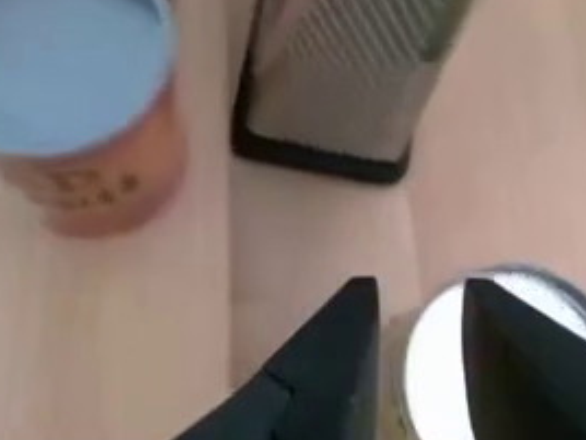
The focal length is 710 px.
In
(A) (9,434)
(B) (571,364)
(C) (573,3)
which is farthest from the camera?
(C) (573,3)

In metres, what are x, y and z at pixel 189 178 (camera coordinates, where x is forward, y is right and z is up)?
(0.258, -0.037, 0.015)

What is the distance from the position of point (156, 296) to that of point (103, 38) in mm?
95

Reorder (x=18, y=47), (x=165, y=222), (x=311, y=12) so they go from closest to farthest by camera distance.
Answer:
(x=18, y=47) < (x=311, y=12) < (x=165, y=222)

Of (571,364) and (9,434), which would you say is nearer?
(571,364)

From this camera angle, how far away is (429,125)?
32.0 centimetres

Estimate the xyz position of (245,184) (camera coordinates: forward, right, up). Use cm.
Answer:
(30.7, -1.9, 1.5)

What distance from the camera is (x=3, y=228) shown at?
0.248 metres

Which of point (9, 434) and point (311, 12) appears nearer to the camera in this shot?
point (311, 12)

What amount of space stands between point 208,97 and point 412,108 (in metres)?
0.077

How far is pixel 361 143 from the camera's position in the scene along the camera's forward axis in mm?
286

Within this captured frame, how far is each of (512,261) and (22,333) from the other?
19.8cm

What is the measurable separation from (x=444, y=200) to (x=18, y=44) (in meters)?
0.191

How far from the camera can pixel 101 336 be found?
242mm

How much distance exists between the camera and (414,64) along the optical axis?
0.724 feet

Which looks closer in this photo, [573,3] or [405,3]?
[405,3]

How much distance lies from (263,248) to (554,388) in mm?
237

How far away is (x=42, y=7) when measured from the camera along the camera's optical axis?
0.615 ft

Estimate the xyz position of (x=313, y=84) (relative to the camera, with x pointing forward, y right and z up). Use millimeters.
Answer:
(247, 8, 48)

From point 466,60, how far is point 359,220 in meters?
0.097

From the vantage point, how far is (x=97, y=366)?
23.9 cm

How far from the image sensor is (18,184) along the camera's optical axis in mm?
193

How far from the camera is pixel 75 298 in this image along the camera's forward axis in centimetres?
24.4
